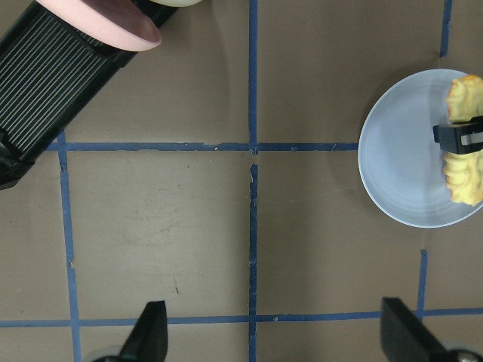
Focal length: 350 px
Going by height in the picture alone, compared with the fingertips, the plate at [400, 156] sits higher.
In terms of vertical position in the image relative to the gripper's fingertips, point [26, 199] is further up.
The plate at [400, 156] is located 37 cm from the end effector's fingertips.
